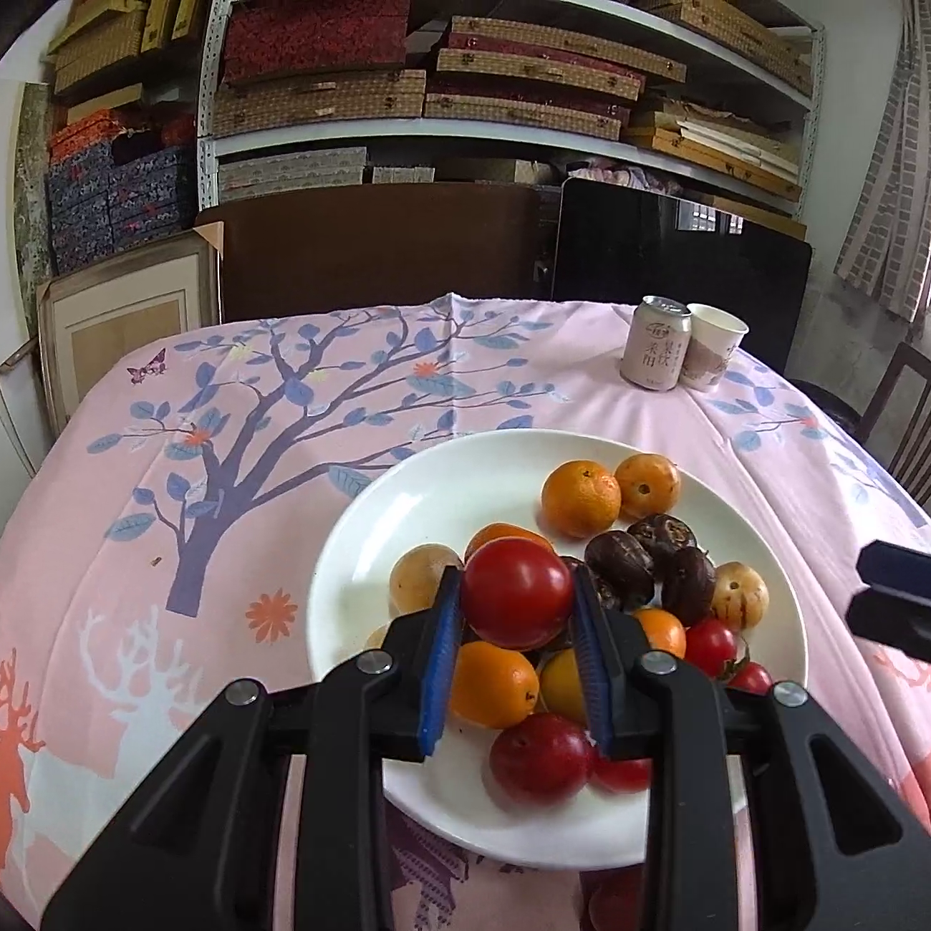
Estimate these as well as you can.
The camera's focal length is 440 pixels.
The red tomato @ (514, 586) width in millimetres? Format: JSON
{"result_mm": 29}
Which has more distance from the camera: the white plate @ (458, 486) or the red tomato @ (514, 586)? Format: JSON
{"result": "white plate"}
From the camera, how far is the paper cup @ (717, 331) in millimetres? Format: JSON
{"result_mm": 411}
